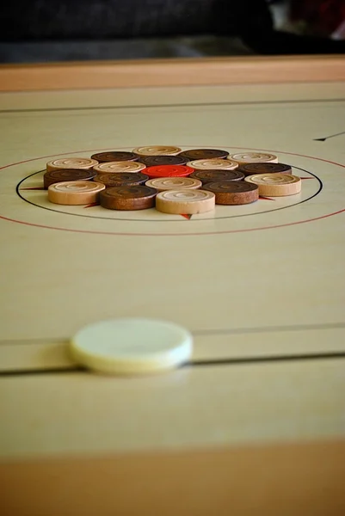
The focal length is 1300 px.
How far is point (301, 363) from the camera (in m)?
0.500
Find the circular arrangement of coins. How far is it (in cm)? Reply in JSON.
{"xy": [169, 179], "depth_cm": 72.2}
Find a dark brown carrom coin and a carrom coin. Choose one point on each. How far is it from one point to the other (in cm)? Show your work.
Dark brown carrom coin: pixel (128, 198), depth: about 68.1 cm
Carrom coin: pixel (185, 201), depth: about 67.2 cm
Gap in the image plane: about 3.0 cm
Depth gap = 68.1 - 67.2 = 0.9 cm
Distance = sqrt(gap in the image plane^2 + depth gap^2) = sqrt(3.0^2 + 0.9^2) = 3.1 cm
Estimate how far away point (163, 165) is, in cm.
76.3
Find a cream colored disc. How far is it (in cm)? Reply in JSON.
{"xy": [132, 346], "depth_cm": 49.8}
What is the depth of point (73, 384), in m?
0.488
